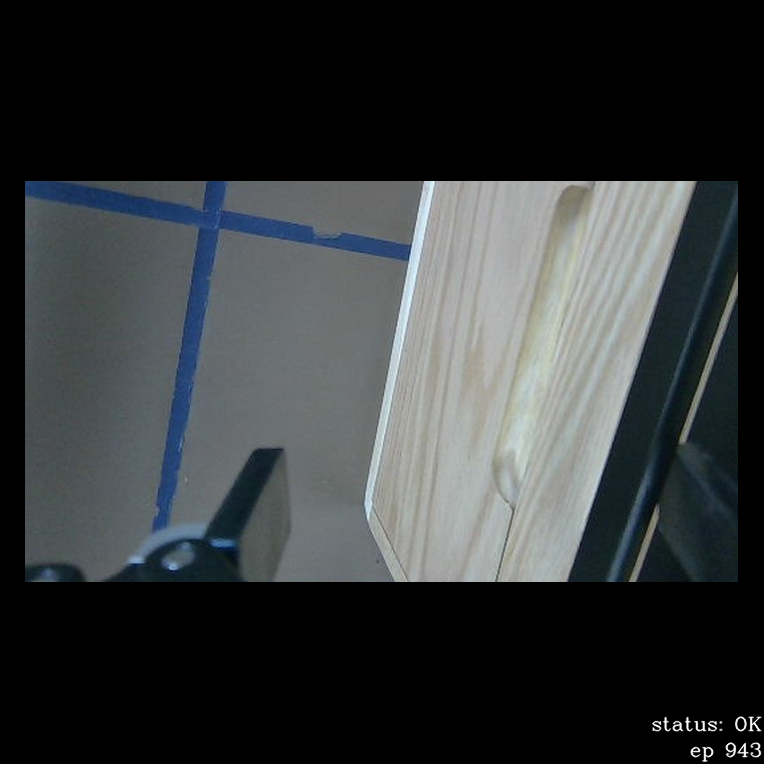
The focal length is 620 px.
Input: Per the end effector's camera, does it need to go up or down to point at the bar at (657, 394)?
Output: up
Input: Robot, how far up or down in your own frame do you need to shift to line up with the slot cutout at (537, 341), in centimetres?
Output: up: 1.1 centimetres
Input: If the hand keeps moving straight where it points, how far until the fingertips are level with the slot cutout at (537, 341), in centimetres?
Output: 8.2 centimetres
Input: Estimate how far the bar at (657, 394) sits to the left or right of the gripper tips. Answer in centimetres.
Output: right: 3.6 centimetres
